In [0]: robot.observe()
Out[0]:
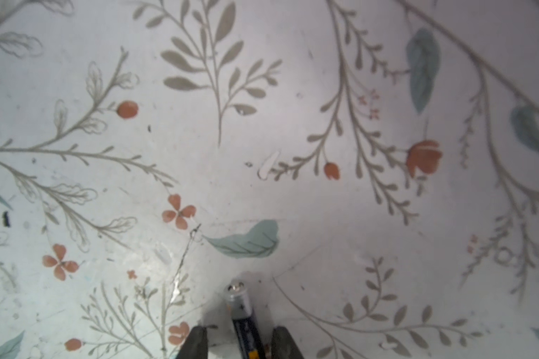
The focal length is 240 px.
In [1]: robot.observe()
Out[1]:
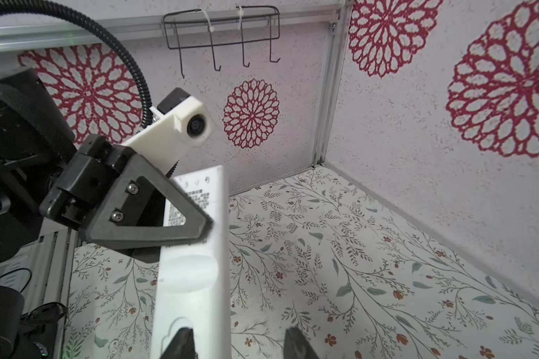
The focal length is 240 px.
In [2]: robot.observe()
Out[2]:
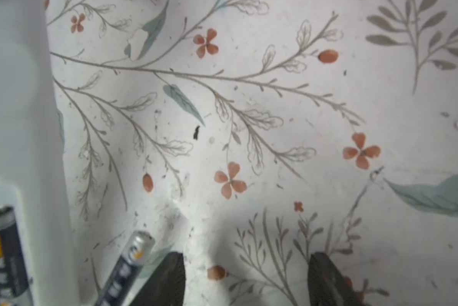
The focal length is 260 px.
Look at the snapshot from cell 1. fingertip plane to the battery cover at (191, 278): 5.1 cm
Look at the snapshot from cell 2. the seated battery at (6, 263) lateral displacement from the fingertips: Left: 8.3 cm
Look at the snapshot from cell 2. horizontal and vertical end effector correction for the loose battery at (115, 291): Left: 5.0 cm, then down: 1.4 cm
